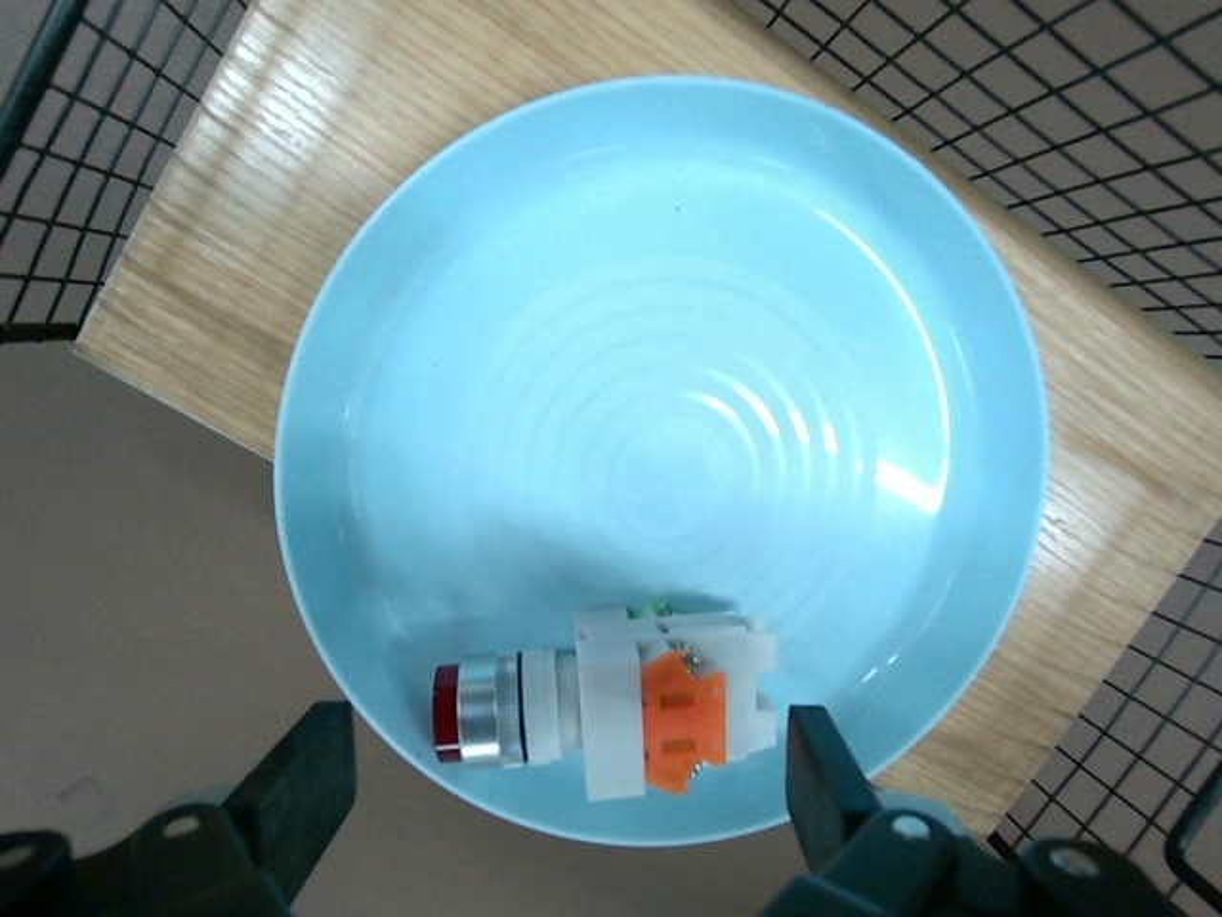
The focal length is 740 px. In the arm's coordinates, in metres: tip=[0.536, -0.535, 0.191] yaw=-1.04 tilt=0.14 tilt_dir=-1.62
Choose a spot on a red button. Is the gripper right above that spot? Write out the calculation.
Red button: at (611, 703)
Where the gripper would land: (568, 728)
Gap right in the picture ≈ 0.010 m
Gap up in the picture ≈ 0.007 m
Picture right, in the arm's axes = (cos(yaw), sin(yaw)) = (cos(-1.04), sin(-1.04)) = (0.506, -0.862)
Picture up, in the arm's axes = (-sin(yaw), cos(yaw)) = (0.862, 0.506)
Move = gap right × picture right + gap up × picture up = 0.010 × (0.506, -0.862) + 0.007 × (0.862, 0.506) = (0.011, -0.005) m
Target = tip + move = (0.536, -0.535) + (0.011, -0.005) = (0.547, -0.540) m
Distance to move = √(0.011² + (-0.005)²) = 0.012 m
Lined up (within 0.02 m)? 0.012 < 0.02, so yes
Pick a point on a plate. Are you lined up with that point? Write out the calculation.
Plate: at (764, 344)
Where the gripper would land: (568, 728)
Gap right in the picture ≈ 0.054 m
Gap up in the picture ≈ 0.086 m
Picture right, in the arm's axes = (cos(yaw), sin(yaw)) = (cos(-1.04), sin(-1.04)) = (0.506, -0.862)
Picture up, in the arm's axes = (-sin(yaw), cos(yaw)) = (0.862, 0.506)
Move = gap right × picture right + gap up × picture up = 0.054 × (0.506, -0.862) + 0.086 × (0.862, 0.506) = (0.101, -0.003) m
Target = tip + move = (0.536, -0.535) + (0.101, -0.003) = (0.637, -0.538) m
Distance to move = √(0.101² + (-0.003)²) = 0.101 m
Lined up (within 0.02 m)? 0.101 ≥ 0.02, so no
